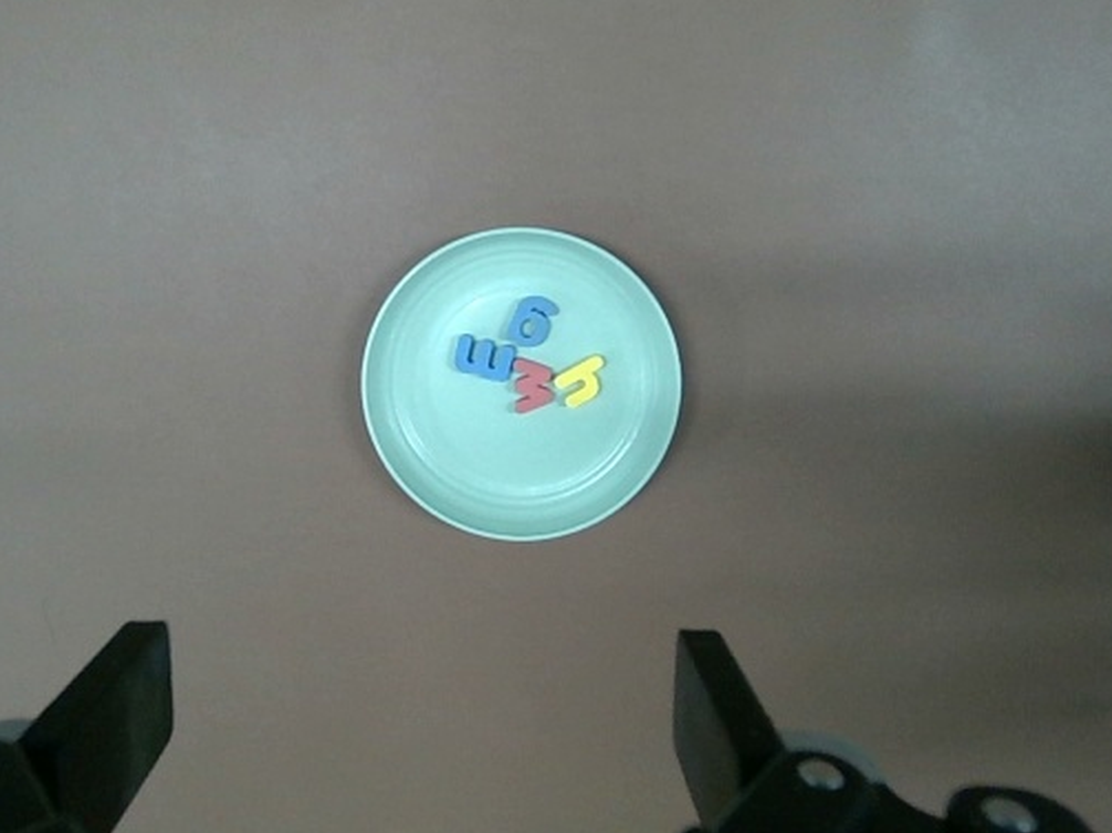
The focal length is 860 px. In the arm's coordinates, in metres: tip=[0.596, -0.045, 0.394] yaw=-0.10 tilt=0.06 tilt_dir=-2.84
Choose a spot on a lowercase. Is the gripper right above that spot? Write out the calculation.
Lowercase: pixel (527, 370)
Spot straight below the gripper: (498, 375)
Error right in the picture ≈ 0.018 m
Error up in the picture ≈ 0.003 m
Picture right, in the arm's axes = (cos(yaw), sin(yaw)) = (cos(-0.10), sin(-0.10)) = (0.995, -0.100)
Picture up, in the arm's axes = (-sin(yaw), cos(yaw)) = (0.100, 0.995)
Move = error right × picture right + error up × picture up = 0.018 × (0.995, -0.100) + 0.003 × (0.100, 0.995) = (0.018, 0.001) m
Goal = tip + move = (0.596, -0.045) + (0.018, 0.001) = (0.614, -0.044) m
Distance to move = √(0.018² + 0.001²) = 0.018 m
Lined up (within 0.02 m)? 0.018 < 0.02, so yes
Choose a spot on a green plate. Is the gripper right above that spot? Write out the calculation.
Green plate: pixel (427, 449)
Spot straight below the gripper: (498, 375)
Error right in the picture ≈ -0.047 m
Error up in the picture ≈ -0.049 m
Picture right, in the arm's axes = (cos(yaw), sin(yaw)) = (cos(-0.10), sin(-0.10)) = (0.995, -0.100)
Picture up, in the arm's axes = (-sin(yaw), cos(yaw)) = (0.100, 0.995)
Move = error right × picture right + error up × picture up = -0.047 × (0.995, -0.100) + (-0.049) × (0.100, 0.995) = (-0.052, -0.044) m
Goal = tip + move = (0.596, -0.045) + (-0.052, -0.044) = (0.544, -0.089) m
Distance to move = √((-0.052)² + (-0.044)²) = 0.068 m
Lined up (within 0.02 m)? 0.068 ≥ 0.02, so no
